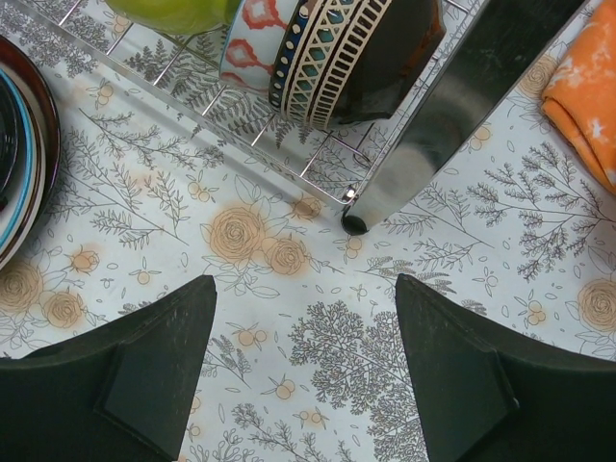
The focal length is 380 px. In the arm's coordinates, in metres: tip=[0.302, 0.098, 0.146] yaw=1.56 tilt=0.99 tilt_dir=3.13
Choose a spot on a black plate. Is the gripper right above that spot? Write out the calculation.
Black plate: at (10, 120)
Where the gripper would land: (307, 281)
Error right in the image: about -0.196 m
Error up in the image: about 0.104 m
Image right, in the arm's axes = (cos(yaw), sin(yaw)) = (cos(1.56), sin(1.56)) = (0.011, 1.000)
Image up, in the arm's axes = (-sin(yaw), cos(yaw)) = (-1.000, 0.011)
Move = error right * image right + error up * image up = -0.196 * (0.011, 1.000) + 0.104 * (-1.000, 0.011) = (-0.106, -0.195) m
Goal = tip + move = (0.302, 0.098) + (-0.106, -0.195) = (0.196, -0.097) m
Distance to move = sqrt((-0.106)^2 + (-0.195)^2) = 0.222 m
Lined up (within 0.02 m)? 0.222 >= 0.02, so no
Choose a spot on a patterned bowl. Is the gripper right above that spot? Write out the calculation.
Patterned bowl: at (255, 36)
Where the gripper would land: (307, 281)
Error right in the image: about -0.023 m
Error up in the image: about 0.111 m
Image right, in the arm's axes = (cos(yaw), sin(yaw)) = (cos(1.56), sin(1.56)) = (0.011, 1.000)
Image up, in the arm's axes = (-sin(yaw), cos(yaw)) = (-1.000, 0.011)
Move = error right * image right + error up * image up = -0.023 * (0.011, 1.000) + 0.111 * (-1.000, 0.011) = (-0.111, -0.022) m
Goal = tip + move = (0.302, 0.098) + (-0.111, -0.022) = (0.191, 0.076) m
Distance to move = sqrt((-0.111)^2 + (-0.022)^2) = 0.113 m
Lined up (within 0.02 m)? 0.113 >= 0.02, so no
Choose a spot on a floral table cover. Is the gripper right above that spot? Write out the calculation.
Floral table cover: at (159, 206)
Where the gripper would land: (307, 281)
Error right in the image: about -0.114 m
Error up in the image: about 0.056 m
Image right, in the arm's axes = (cos(yaw), sin(yaw)) = (cos(1.56), sin(1.56)) = (0.011, 1.000)
Image up, in the arm's axes = (-sin(yaw), cos(yaw)) = (-1.000, 0.011)
Move = error right * image right + error up * image up = -0.114 * (0.011, 1.000) + 0.056 * (-1.000, 0.011) = (-0.057, -0.113) m
Goal = tip + move = (0.302, 0.098) + (-0.057, -0.113) = (0.245, -0.015) m
Distance to move = sqrt((-0.057)^2 + (-0.113)^2) = 0.127 m
Lined up (within 0.02 m)? 0.127 >= 0.02, so no
